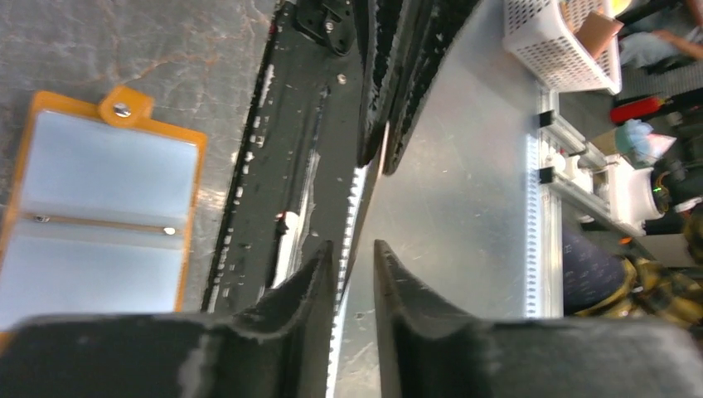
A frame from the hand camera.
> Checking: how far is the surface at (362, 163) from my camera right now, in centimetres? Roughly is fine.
11 cm
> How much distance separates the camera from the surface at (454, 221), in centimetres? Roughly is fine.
47 cm
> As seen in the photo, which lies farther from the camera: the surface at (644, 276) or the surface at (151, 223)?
the surface at (644, 276)
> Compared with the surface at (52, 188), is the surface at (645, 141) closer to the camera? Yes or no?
no
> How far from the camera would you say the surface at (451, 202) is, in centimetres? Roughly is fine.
47 cm
